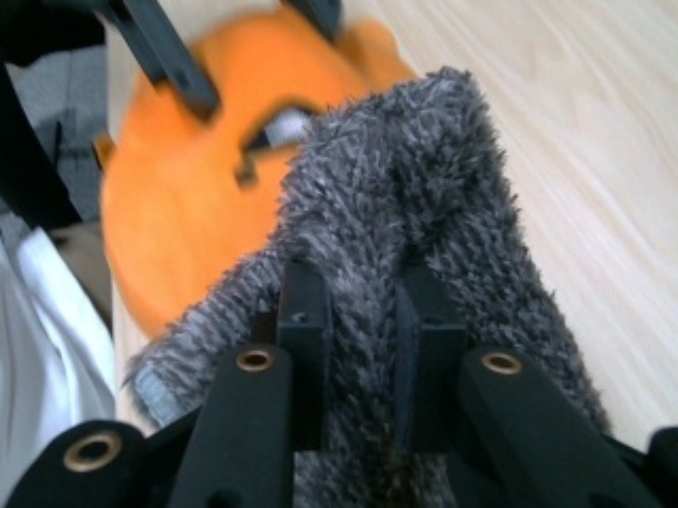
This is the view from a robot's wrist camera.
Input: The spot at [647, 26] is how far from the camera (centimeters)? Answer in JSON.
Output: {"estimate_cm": 25.5}
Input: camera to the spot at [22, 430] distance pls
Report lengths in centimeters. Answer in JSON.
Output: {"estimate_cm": 24.8}
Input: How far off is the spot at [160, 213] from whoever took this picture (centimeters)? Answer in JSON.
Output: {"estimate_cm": 11.5}
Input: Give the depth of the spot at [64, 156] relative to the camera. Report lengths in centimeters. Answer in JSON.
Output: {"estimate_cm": 130.7}
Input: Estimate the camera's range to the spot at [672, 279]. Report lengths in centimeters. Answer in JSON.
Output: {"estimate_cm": 18.5}
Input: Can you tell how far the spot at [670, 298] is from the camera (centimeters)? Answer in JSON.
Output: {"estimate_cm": 18.1}
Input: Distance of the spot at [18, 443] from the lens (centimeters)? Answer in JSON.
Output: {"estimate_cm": 24.5}
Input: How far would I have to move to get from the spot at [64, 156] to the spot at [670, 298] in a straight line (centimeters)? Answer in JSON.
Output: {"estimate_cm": 149.6}
